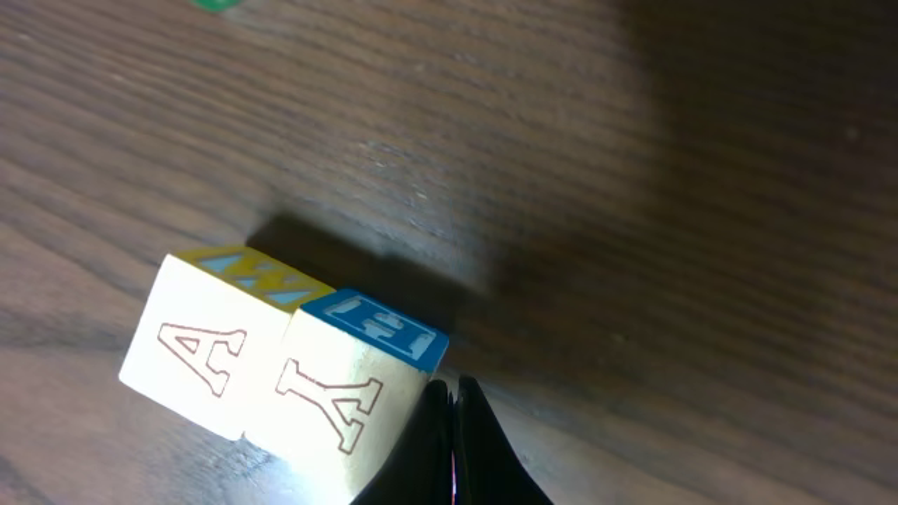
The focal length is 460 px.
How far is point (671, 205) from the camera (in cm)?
10.8
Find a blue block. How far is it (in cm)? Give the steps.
Pixel: (407, 338)
Edge pixels: (324, 297), (440, 356)
Size in the image = sqrt((440 - 324)^2 + (356 - 297)^2) = 130 px
True size ≈ 2.9 cm
Distance = focal length * true size / size in the image = 460 * 2.9 / 130 = 10.3 cm
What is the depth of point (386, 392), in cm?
8.9
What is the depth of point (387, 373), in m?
0.09
